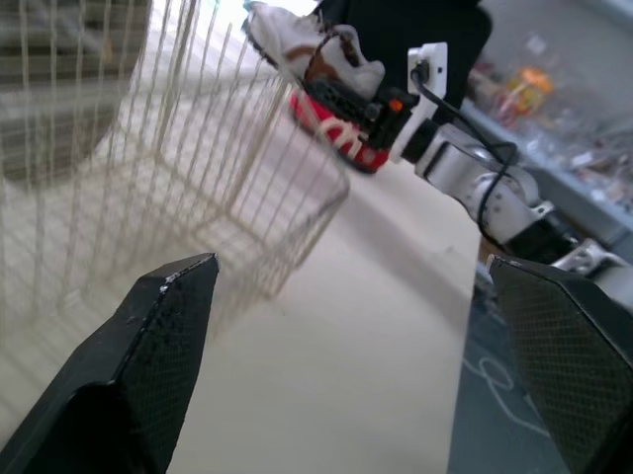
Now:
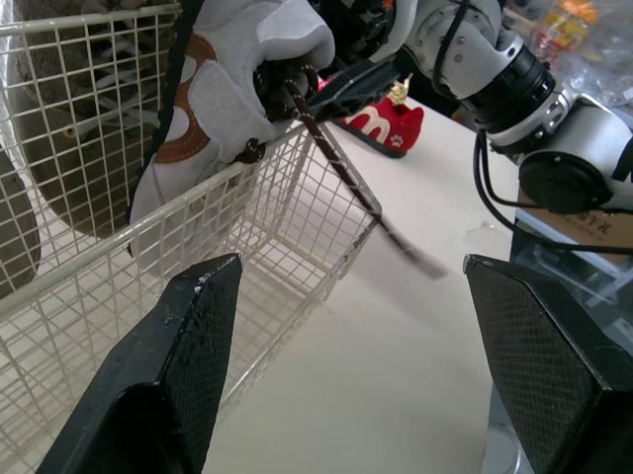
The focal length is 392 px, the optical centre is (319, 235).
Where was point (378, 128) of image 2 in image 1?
[350, 143]
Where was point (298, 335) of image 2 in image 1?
[241, 330]
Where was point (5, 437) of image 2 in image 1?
out of view
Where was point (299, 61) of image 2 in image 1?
moved
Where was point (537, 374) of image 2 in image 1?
on the gripper
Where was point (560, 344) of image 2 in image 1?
on the gripper
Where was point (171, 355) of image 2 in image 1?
on the gripper
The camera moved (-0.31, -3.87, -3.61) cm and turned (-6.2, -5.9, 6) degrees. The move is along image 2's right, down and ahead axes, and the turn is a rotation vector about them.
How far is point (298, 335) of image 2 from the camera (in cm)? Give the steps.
Same point in image 1: (241, 330)
Lens distortion: small
Corrected for the turn = (241, 330) rotated by (6.2, 5.9, -6) degrees = (291, 290)
Shift in y = 290 − 335 = -45 px
Pixels from centre = 290 − 235 = 55 px
Depth = (focal length × move down − pixels from centre × move ahead) / shift = (392 × (-3.87) − 55 × (-3.61)) / (-45) = (-1517.04 − (-198.55)) / (-45) = -1318.49 / (-45) = 29.3 cm
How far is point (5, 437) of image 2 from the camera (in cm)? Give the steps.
Same point in image 1: out of view, so can't triangulate
Estimated depth ≈ 20.6 cm
